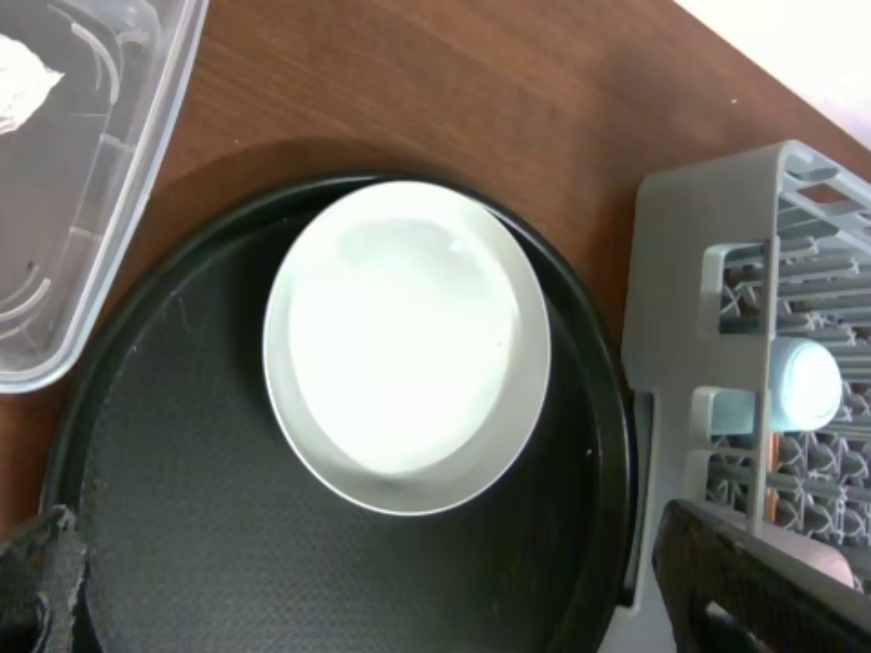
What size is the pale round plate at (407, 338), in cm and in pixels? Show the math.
Physical size ≈ 18.9 cm
Edges: (406, 182), (406, 514)
Size in pixels = 514 − 182 = 332 px
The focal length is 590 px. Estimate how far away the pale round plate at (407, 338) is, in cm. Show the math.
Depth = focal length × physical size / size in pixels = 590 × 18.9 / 332 = 33.6 cm
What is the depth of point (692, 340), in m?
0.40
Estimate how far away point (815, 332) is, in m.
0.52
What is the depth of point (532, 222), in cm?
41.0
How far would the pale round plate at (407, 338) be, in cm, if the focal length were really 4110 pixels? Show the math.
Depth = focal length × physical size / size in pixels = 4110 × 18.9 / 332 = 234.0 cm
